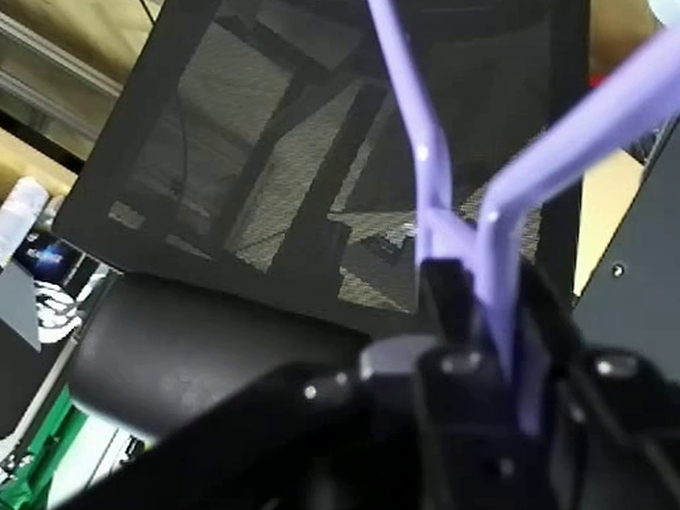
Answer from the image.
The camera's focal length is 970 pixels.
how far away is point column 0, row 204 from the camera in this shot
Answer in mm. 1581
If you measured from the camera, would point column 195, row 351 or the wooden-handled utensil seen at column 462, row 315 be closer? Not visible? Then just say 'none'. none
